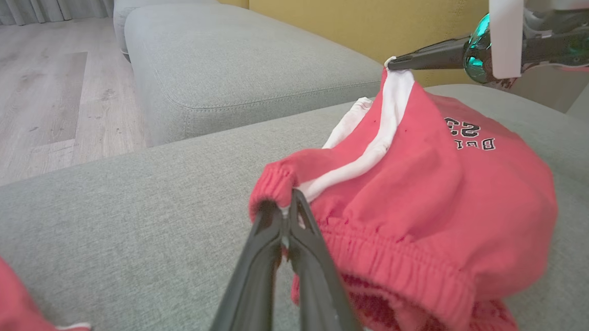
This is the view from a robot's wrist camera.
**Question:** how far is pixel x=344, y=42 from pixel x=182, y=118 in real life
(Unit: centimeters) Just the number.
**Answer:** 61.3

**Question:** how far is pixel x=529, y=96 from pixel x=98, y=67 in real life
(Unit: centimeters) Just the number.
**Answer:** 193.7

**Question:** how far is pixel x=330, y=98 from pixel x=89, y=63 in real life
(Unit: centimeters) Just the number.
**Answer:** 164.3

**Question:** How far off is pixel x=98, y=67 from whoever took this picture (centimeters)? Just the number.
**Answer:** 137.3

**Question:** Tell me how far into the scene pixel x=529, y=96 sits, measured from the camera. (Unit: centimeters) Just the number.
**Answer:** 71.6

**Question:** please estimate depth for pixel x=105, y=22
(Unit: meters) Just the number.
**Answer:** 2.268

